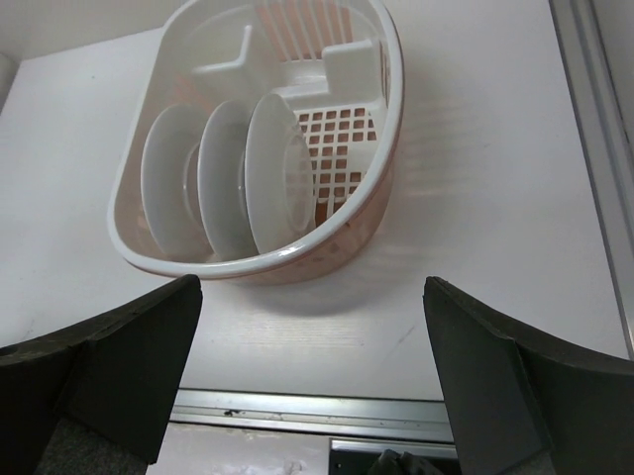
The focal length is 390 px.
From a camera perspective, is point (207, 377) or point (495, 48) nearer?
point (207, 377)

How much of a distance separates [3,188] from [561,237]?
96.4cm

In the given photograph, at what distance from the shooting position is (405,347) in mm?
461

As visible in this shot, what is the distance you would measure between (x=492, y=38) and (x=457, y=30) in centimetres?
5.6

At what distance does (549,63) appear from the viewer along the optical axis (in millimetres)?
540

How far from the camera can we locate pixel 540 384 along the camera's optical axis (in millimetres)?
67

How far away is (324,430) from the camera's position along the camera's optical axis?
452 millimetres

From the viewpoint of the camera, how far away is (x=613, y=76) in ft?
1.724

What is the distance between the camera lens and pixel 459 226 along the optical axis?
49.4cm

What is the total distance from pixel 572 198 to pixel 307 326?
363mm

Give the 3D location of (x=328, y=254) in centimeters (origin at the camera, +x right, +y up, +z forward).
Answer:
(0.3, -2.2, 42.6)

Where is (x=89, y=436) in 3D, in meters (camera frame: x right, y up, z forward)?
(-0.050, -0.042, 0.081)

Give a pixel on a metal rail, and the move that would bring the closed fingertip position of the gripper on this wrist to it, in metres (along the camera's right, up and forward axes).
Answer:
(396, 407), offset (0.087, -0.178, 0.292)

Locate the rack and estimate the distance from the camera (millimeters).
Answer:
[388,119], 379 millimeters

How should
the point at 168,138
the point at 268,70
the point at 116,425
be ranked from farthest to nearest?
the point at 268,70
the point at 168,138
the point at 116,425

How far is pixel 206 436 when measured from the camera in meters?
0.482

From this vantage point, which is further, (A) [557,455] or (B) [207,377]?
(B) [207,377]

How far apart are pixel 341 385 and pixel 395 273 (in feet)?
0.498

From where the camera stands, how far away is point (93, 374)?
0.082m
